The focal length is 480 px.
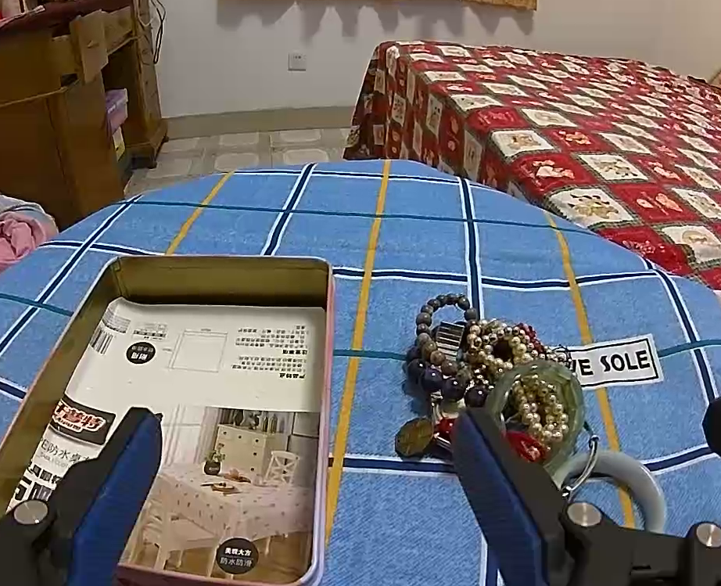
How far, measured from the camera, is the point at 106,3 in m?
1.15

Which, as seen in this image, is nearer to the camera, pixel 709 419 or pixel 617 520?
pixel 709 419

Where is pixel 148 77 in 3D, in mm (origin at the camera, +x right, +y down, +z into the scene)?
(-877, -924, 1755)

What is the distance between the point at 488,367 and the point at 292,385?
0.11 m

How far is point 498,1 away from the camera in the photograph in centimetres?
192.2

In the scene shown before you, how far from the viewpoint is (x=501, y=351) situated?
280 mm

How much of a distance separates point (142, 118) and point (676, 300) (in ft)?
6.45

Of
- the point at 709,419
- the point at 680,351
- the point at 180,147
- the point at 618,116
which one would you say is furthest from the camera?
the point at 180,147

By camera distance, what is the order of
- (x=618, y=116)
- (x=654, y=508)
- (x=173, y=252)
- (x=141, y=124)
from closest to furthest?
1. (x=654, y=508)
2. (x=173, y=252)
3. (x=618, y=116)
4. (x=141, y=124)

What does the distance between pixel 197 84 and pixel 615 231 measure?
6.857 ft

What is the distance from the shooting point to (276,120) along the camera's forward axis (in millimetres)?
2204

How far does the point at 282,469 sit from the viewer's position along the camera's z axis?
0.743 ft

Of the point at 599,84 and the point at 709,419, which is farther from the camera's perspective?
the point at 599,84

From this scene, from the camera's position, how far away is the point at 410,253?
14.61 inches

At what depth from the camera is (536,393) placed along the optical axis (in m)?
0.25

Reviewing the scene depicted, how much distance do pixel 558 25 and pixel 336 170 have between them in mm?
2277

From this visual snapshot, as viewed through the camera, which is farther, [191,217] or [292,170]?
[292,170]

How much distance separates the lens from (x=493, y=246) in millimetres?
377

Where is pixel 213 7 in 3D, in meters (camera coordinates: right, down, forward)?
(-0.620, -1.278, 1.802)

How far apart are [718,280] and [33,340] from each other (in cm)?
58.2

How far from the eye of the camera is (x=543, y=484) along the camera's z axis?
0.276 feet

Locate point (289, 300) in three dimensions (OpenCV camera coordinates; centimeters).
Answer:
(-4.6, 0.5, 31.1)

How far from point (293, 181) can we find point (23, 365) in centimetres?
29.7
